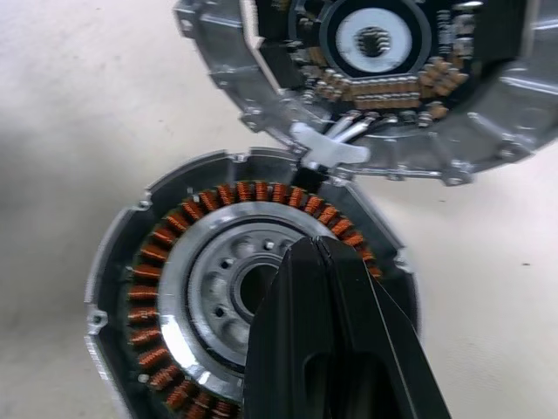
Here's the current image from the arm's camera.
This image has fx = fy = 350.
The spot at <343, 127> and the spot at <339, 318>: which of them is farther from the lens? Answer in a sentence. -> The spot at <343, 127> is more distant.
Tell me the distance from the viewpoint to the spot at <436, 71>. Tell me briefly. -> Maybe 0.08 metres.
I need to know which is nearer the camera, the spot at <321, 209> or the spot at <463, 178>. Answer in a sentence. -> The nearer one is the spot at <463, 178>.
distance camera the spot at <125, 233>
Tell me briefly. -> About 0.10 metres from the camera.
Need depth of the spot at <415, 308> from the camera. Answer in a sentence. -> Its depth is about 0.10 metres.
